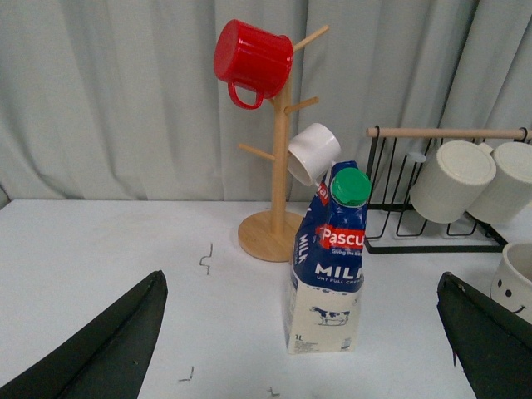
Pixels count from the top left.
1. Is the green cap at (x=352, y=186) lost if only the right half of the frame is kept?
no
2. Suppose this picture is shown in a mirrored, selfie-style preview. Does the green cap at (x=352, y=186) appear on the left or right side of the wooden mug tree?
left
3. In a depth map from this camera where larger values mean farther, would the green cap at (x=352, y=186) have a smaller value than the wooden mug tree?
yes
